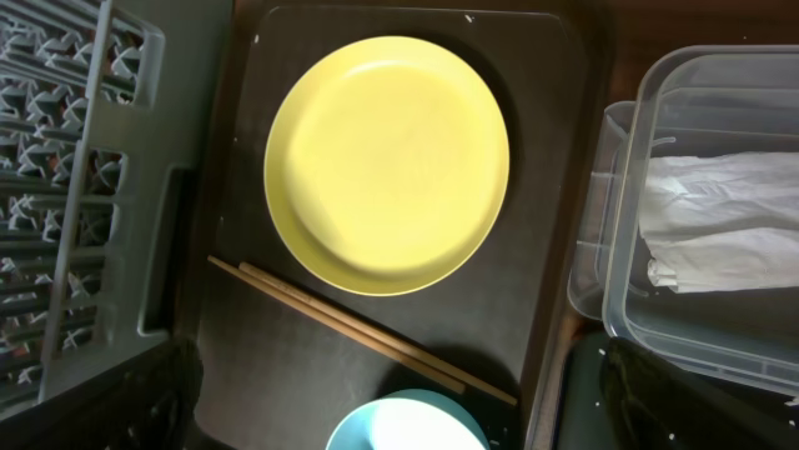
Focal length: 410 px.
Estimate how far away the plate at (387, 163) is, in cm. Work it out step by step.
Real size: about 18.7 cm
Edge pixels: (328, 281), (444, 49)
Size in pixels = sqrt((444 - 328)^2 + (281 - 49)^2) = 259 px
Depth = focal length * real size / size in pixels = 410 * 18.7 / 259 = 29.6 cm
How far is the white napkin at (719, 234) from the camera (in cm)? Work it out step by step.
Real size: about 7.8 cm
Edge pixels: (717, 157), (722, 291)
Size in pixels = sqrt((722 - 717)^2 + (291 - 157)^2) = 134 px
Depth = focal length * real size / size in pixels = 410 * 7.8 / 134 = 23.9 cm
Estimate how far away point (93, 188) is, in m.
0.29
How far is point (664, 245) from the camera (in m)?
0.23
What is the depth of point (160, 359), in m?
0.08
